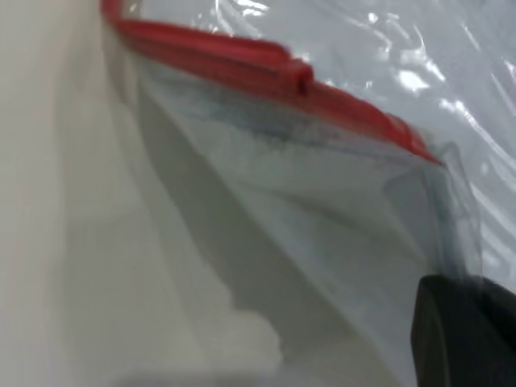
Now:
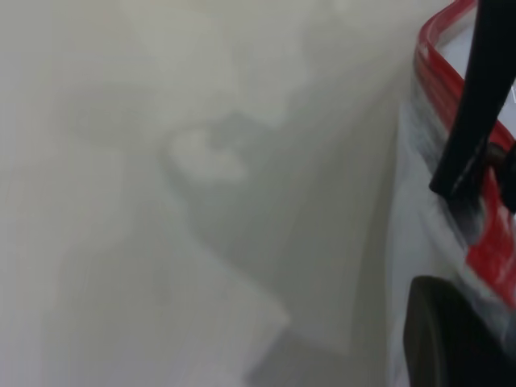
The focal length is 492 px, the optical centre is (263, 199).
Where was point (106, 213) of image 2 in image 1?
out of view
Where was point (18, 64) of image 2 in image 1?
out of view
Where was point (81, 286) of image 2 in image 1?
out of view
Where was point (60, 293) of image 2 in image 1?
out of view
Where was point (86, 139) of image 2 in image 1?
out of view
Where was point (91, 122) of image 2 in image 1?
out of view
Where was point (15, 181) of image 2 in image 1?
out of view
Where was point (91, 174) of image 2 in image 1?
out of view
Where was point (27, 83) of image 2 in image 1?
out of view
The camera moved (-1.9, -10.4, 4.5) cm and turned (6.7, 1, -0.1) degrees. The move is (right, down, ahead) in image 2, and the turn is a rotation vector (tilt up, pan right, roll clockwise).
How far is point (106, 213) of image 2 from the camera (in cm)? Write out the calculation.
Match in image 1: out of view, so can't triangulate
Depth ≈ 21.4 cm
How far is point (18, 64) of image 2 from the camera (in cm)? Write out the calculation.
Match in image 1: out of view, so can't triangulate
Depth ≈ 24.3 cm
